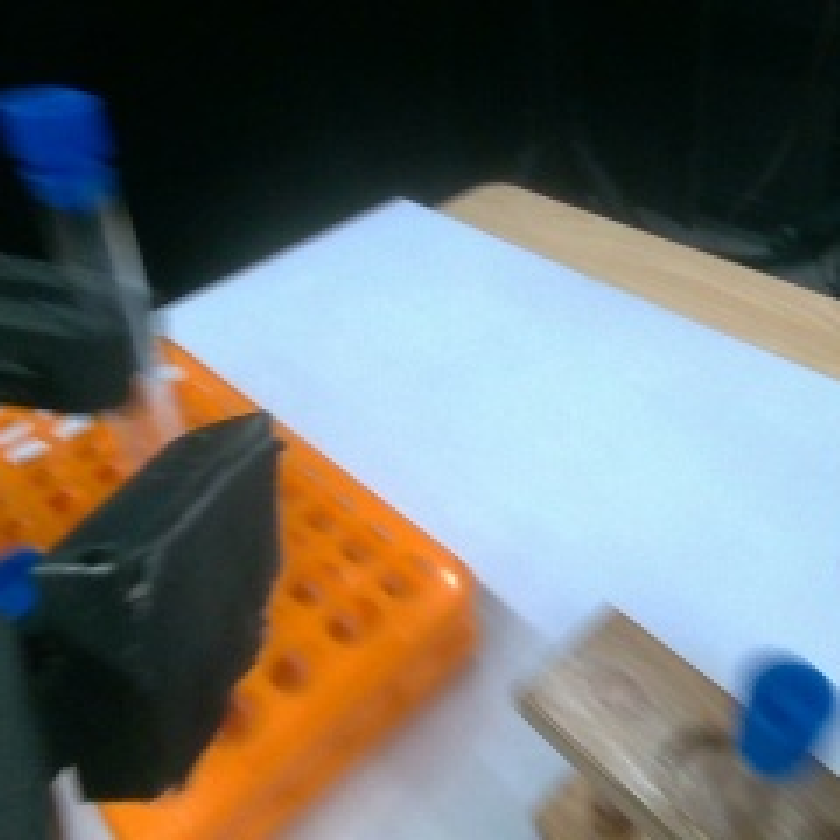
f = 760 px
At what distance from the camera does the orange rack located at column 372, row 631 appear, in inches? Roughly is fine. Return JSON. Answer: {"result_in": 9}
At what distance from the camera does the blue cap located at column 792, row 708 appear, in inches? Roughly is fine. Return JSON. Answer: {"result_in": 5}
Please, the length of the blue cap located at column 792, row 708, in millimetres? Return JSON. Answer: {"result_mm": 21}
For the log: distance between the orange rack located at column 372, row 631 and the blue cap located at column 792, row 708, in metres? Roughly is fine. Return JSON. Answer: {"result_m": 0.14}
